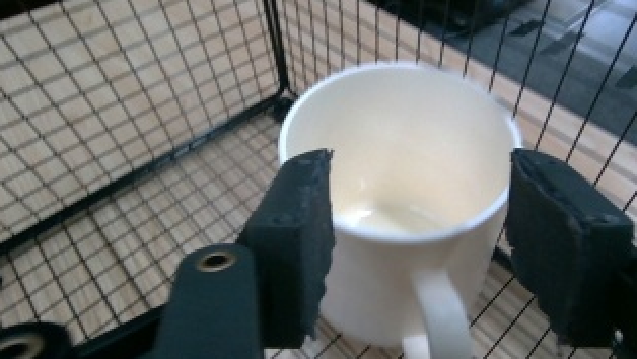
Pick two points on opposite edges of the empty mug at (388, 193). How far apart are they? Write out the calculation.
Actual size ≈ 11.2 cm
Edge pixels: (355, 340), (418, 63)
Size in pixels = √((418 − 355)² + (340 − 63)²) = 284 px
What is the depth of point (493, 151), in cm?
16.9
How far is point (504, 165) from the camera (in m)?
0.163
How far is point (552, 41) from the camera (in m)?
1.466
